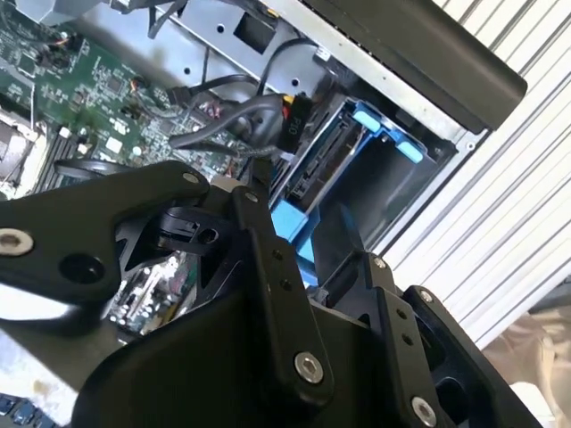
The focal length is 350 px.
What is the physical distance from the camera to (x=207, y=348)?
66 mm

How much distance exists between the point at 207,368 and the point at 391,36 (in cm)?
17.1

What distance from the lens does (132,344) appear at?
2.40 inches

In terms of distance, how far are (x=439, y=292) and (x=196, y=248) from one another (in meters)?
0.40

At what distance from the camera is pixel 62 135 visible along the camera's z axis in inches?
12.75

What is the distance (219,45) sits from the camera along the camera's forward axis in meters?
0.24

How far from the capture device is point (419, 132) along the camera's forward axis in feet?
0.66

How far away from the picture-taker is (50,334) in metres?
0.06

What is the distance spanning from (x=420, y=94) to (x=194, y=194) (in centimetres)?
13.8

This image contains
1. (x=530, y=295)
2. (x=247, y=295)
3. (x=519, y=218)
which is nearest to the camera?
(x=247, y=295)

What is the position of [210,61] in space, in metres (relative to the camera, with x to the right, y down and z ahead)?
(-0.068, -0.138, 0.321)

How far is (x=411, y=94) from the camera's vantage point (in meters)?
0.18

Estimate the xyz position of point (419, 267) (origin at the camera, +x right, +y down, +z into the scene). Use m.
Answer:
(0.159, 0.064, 0.413)

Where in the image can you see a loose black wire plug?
(294, 120)

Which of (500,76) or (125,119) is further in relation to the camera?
(125,119)

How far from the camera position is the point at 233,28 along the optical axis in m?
0.24

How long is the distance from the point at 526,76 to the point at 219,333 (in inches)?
15.33

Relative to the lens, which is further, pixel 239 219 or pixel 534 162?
pixel 534 162
